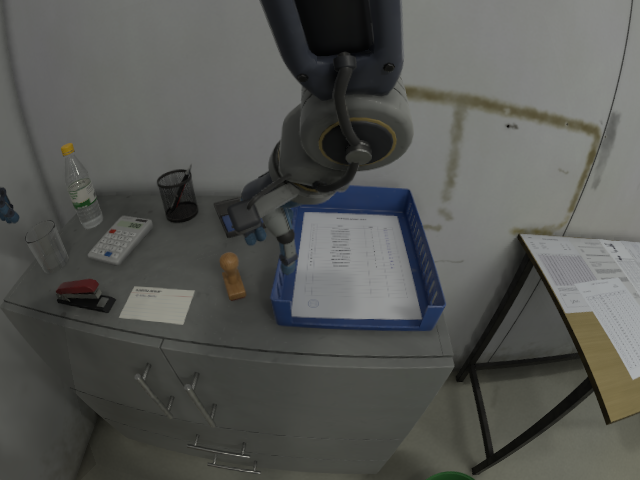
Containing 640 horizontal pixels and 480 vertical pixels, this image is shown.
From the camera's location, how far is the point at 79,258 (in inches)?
23.73

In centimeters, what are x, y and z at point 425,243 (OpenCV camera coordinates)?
(18.9, 0.6, 57.3)

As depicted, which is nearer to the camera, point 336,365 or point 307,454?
point 336,365

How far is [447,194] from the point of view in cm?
77.3

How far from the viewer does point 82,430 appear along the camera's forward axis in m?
0.91

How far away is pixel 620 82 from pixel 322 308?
0.91 meters

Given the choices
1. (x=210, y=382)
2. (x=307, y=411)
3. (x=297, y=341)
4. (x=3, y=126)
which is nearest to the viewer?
(x=297, y=341)

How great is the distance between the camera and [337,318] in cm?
50.8

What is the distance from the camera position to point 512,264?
90.0 centimetres

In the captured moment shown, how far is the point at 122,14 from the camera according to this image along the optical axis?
1.719 feet

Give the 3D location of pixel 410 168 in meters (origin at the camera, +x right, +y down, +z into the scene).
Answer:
(0.210, -0.166, 0.739)

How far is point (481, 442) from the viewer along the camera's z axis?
3.327 feet

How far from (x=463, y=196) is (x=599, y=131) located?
436 millimetres

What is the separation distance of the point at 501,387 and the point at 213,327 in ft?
4.26

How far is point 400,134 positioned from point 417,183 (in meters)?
0.61

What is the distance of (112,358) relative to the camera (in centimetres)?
50.4

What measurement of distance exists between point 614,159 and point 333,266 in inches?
33.36

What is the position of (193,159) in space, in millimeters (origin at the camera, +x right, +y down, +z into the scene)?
(-308, -196, 752)

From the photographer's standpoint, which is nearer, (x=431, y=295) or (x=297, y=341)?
(x=297, y=341)

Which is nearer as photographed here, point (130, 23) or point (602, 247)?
point (130, 23)

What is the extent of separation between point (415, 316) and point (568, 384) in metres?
1.34

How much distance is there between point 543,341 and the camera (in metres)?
1.15

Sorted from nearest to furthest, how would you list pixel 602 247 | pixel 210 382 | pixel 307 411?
pixel 210 382 < pixel 307 411 < pixel 602 247
